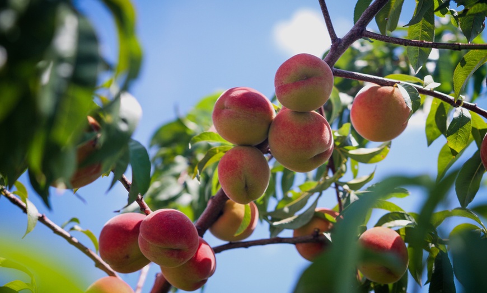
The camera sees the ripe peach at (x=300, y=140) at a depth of 24.8 in.
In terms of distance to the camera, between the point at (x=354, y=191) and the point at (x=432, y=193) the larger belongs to the point at (x=354, y=191).
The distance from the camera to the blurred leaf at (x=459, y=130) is 25.5 in.
